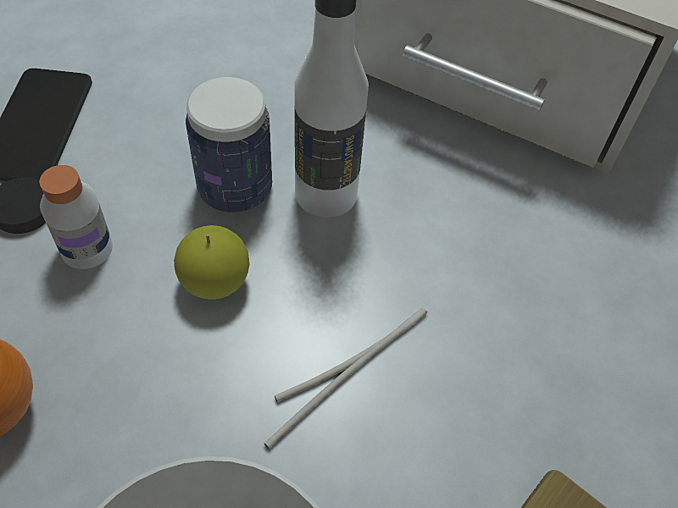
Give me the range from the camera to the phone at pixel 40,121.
29 in.

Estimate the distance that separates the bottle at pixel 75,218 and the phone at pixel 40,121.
8 in.

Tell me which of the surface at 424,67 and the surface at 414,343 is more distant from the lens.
The surface at 424,67.

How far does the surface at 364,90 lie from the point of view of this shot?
23 in.

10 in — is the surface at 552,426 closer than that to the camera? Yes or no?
No.

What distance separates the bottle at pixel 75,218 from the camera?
24 in.

